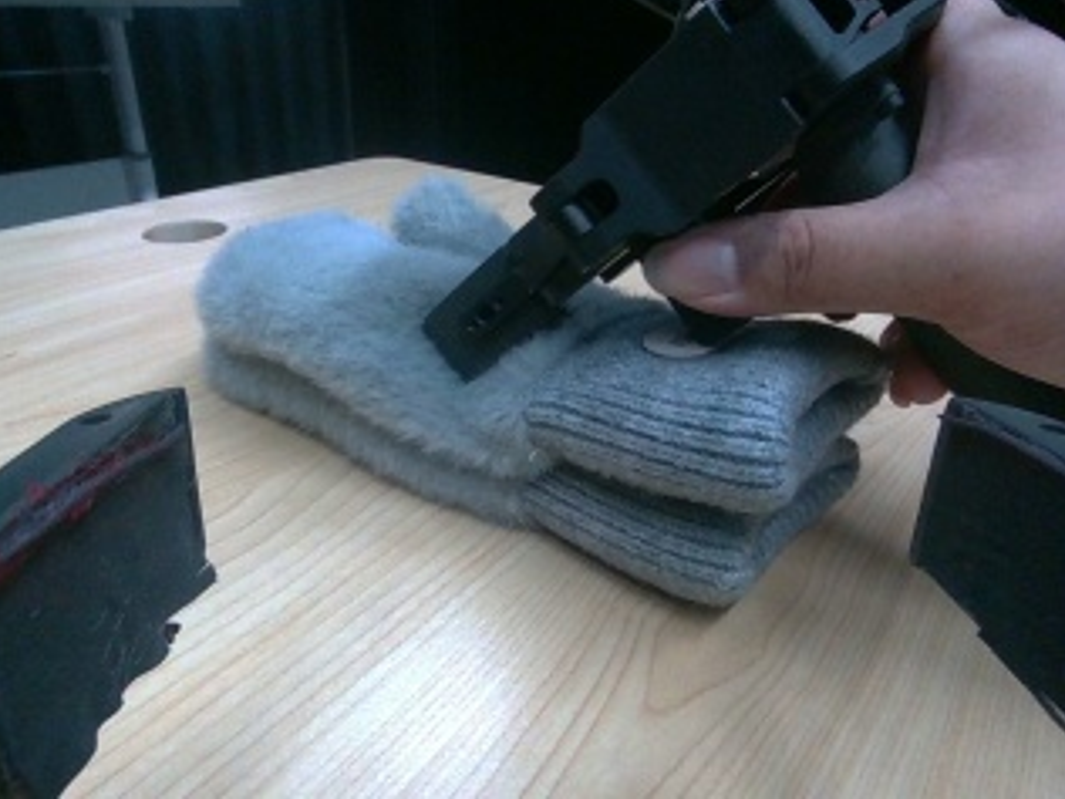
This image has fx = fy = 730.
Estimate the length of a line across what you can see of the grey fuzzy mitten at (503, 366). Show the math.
Real size ~ 21.0 cm
Endpoints: (213, 258), (842, 493)
Size in pixels = sqrt((842 - 213)**2 + (493 - 258)**2) = 671 px
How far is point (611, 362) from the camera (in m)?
0.185
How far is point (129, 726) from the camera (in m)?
0.150
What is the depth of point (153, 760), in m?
0.143
